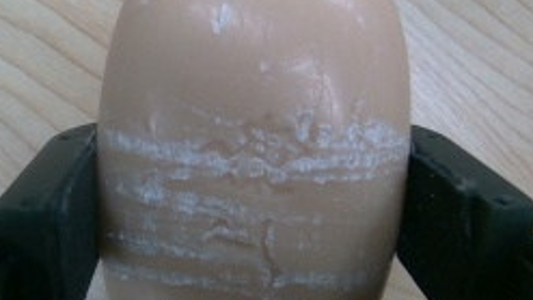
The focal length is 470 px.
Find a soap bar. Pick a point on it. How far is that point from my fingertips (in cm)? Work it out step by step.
Where the fingertips would meet: at (254, 169), depth ≈ 11.2 cm
Soap bar: at (253, 119), depth ≈ 7.3 cm
Forward = object depth − fingertip depth = 7.3 − 11.2 = -3.9 cm
Right of the fingertips ≈ -0.3 cm
Down from the fingertips ≈ -1.0 cm
Distance = √(forward² + right² + down²) = √((-3.9)² + (-0.3)² + (-1.0)²) = 4.0 cm
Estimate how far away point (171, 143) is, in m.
0.076
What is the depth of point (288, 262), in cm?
7.7
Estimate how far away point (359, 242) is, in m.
0.079
